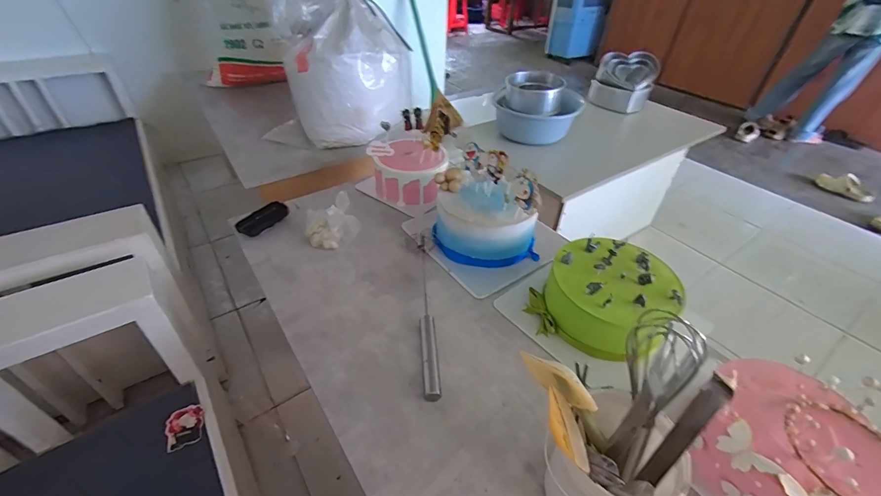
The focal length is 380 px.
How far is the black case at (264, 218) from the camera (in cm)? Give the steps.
Endpoints: (239, 233), (286, 205)
Actual size ≈ 11.6 cm
Size in pixels = √((286 − 239)² + (233 − 205)²) = 55 px
Depth = focal length × actual size / size in pixels = 380 × 11.6 / 55 = 80.1 cm
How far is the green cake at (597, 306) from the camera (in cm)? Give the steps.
Endpoints: (553, 257), (680, 314)
Actual size ≈ 22.5 cm
Size in pixels = √((680 − 553)² + (314 − 257)²) = 139 px
Depth = focal length × actual size / size in pixels = 380 × 22.5 / 139 = 61.5 cm
